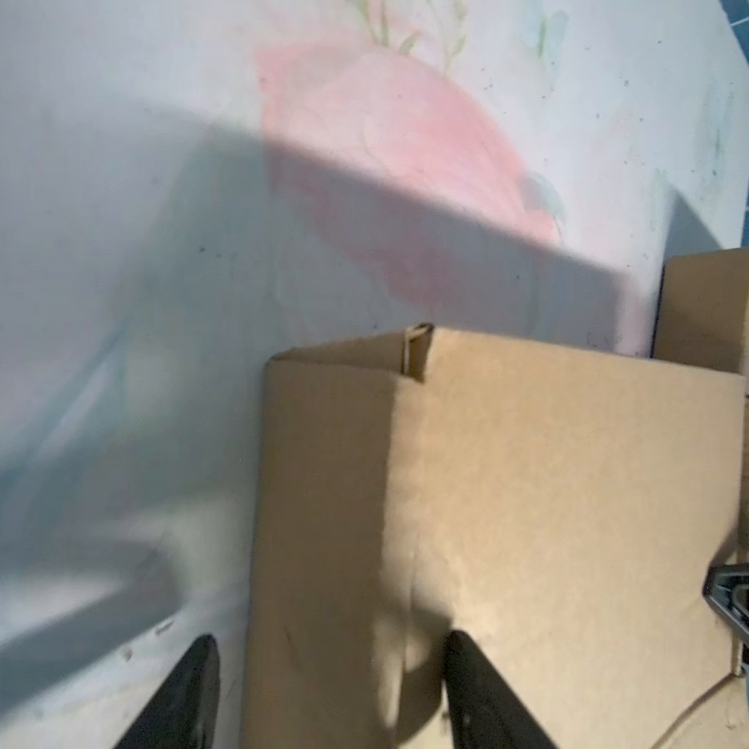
Input: For the quickest grab of the cardboard located at (719,323), should the gripper parked at the right or left edge of the picture be used?
Output: right
Input: Which side should I shove the cardboard located at (719,323) from, left or right, so it slides out of the frame across the closer side edge?
Output: left
